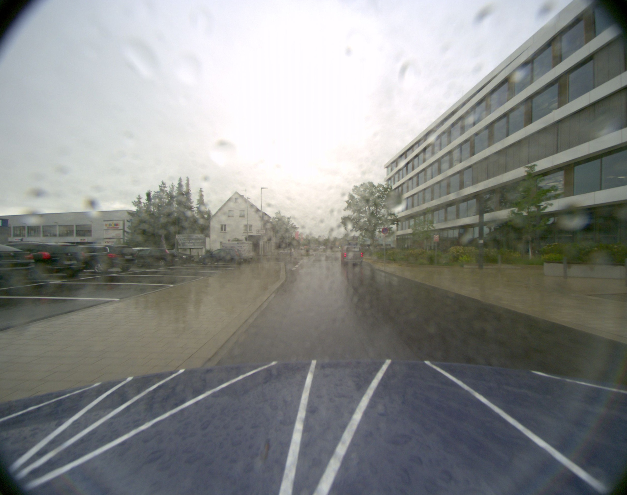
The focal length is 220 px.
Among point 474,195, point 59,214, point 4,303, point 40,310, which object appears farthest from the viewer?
point 59,214

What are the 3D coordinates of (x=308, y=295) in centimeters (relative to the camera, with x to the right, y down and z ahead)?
(-25, 165, 798)

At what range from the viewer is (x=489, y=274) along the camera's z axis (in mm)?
13572

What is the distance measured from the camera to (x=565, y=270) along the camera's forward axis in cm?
892

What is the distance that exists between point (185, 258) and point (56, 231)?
230 ft

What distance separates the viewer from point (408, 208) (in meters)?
53.7

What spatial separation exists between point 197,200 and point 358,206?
3082 centimetres

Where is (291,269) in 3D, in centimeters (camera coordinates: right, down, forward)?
(-193, 160, 1797)

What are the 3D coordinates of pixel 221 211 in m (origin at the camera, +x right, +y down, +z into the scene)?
(-17.16, -7.03, 40.38)

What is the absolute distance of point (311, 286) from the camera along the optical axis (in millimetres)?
10204

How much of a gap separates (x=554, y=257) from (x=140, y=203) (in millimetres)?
61346

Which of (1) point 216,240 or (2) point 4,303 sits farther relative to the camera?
(1) point 216,240

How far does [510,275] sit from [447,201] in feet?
94.2

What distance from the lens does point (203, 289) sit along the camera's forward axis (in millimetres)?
8890

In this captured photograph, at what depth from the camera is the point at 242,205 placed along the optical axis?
4042cm

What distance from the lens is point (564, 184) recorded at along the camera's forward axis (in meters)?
21.2

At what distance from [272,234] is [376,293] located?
1719 inches

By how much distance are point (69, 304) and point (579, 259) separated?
73.3ft

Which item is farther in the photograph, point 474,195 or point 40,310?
point 474,195

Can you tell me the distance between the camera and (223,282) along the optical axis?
10.7 meters

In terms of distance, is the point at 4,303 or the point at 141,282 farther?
the point at 141,282

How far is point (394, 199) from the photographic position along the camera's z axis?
124 feet

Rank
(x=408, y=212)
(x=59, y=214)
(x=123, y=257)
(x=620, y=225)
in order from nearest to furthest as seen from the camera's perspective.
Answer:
(x=123, y=257) → (x=620, y=225) → (x=408, y=212) → (x=59, y=214)
